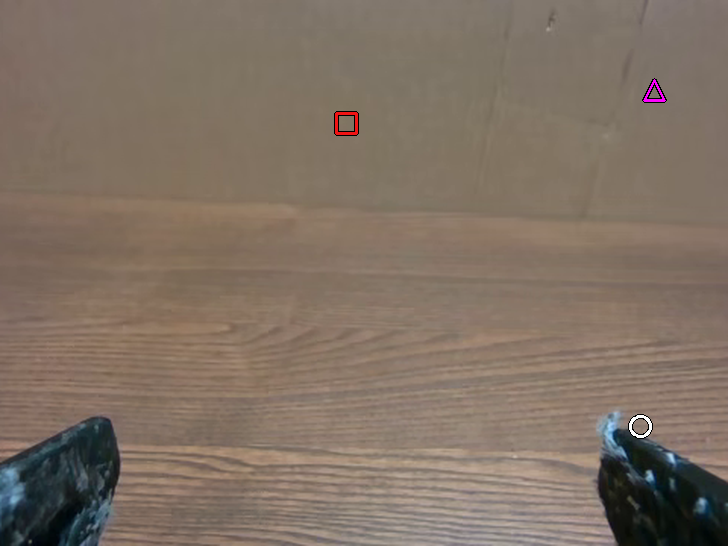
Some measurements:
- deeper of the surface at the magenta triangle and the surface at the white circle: the surface at the magenta triangle
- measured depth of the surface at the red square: 574 mm
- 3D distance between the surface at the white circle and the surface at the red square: 424 mm
